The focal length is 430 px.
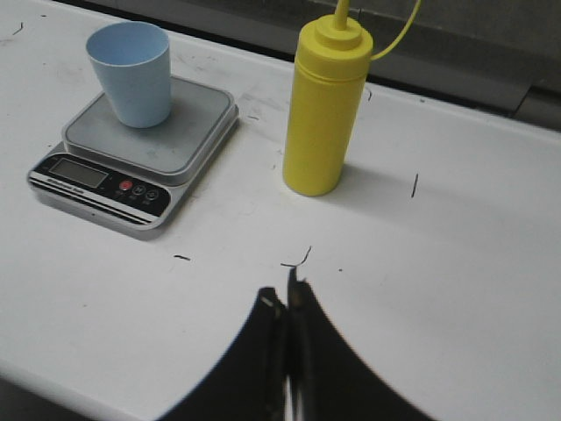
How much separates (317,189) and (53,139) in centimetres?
29.9

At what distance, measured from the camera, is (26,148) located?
0.47 metres

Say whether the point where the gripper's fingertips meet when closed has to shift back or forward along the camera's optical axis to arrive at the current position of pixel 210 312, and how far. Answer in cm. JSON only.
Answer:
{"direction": "forward", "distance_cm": 25.1}

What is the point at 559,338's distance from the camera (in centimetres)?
37.6

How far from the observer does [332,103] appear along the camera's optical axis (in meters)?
0.36

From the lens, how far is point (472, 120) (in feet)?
1.85

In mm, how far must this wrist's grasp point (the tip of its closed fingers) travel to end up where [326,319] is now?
25

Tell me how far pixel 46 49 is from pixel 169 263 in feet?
1.31

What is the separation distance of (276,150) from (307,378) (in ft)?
1.44

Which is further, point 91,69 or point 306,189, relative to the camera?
point 91,69

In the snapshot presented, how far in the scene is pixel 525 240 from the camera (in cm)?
44.5

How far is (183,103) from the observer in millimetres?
483

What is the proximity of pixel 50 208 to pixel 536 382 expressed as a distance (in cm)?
45.8

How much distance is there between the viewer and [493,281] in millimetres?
410

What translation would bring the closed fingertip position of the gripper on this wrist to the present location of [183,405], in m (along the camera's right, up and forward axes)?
(-0.017, 0.001, -0.052)

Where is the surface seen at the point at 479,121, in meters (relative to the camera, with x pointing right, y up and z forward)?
(0.261, 0.102, 0.563)

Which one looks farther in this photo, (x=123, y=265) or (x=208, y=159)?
(x=208, y=159)

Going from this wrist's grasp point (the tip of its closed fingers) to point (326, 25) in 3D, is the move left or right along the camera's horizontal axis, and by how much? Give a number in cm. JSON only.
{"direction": "right", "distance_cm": 3.6}

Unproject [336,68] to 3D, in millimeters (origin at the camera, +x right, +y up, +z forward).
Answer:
(46, 103, 341)

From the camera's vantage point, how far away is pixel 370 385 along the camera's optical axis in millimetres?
69

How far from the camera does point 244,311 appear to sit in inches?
14.57

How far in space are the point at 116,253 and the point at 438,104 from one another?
17.37 inches

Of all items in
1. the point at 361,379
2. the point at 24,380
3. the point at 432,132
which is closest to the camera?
the point at 361,379

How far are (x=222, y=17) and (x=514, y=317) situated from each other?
1.685 feet

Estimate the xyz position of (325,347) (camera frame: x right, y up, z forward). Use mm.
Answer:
(9, -28, 81)

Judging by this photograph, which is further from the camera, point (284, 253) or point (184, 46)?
point (184, 46)

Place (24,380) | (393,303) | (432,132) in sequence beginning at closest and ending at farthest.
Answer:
(24,380)
(393,303)
(432,132)
